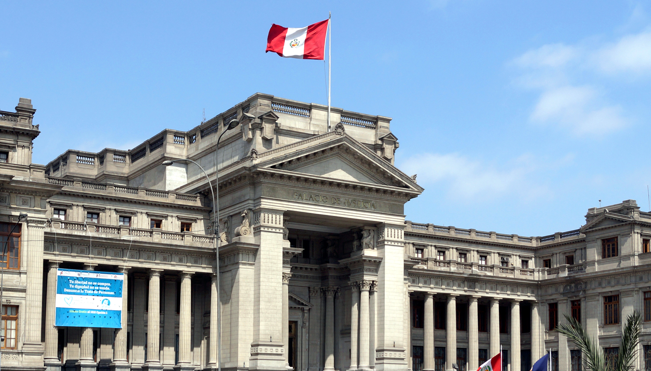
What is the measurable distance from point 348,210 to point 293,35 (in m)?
13.3

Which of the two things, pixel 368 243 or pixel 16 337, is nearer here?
pixel 16 337

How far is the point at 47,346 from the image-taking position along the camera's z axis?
6951 cm

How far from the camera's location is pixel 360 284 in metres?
80.5

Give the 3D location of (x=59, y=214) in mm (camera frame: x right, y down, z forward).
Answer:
(-18648, 2071, 73655)

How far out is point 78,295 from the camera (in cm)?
6724

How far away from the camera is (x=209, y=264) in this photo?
77744mm

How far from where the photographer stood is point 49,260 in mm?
70729

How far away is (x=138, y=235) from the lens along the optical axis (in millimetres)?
74560

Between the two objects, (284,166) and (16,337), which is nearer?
(16,337)

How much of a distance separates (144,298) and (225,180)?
10.5m

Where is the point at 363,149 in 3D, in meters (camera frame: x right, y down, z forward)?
(2.71, -2.59, 77.85)

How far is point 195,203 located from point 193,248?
14.3ft

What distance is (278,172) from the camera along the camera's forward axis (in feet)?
243

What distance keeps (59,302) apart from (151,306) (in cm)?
940

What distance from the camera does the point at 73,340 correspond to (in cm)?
7328

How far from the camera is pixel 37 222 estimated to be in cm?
5976

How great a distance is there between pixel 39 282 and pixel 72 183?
53.1ft

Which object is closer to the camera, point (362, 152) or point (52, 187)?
point (52, 187)

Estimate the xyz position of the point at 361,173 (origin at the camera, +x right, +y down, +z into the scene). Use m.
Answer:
(2.64, -0.89, 78.95)

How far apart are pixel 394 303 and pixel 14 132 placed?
30896mm
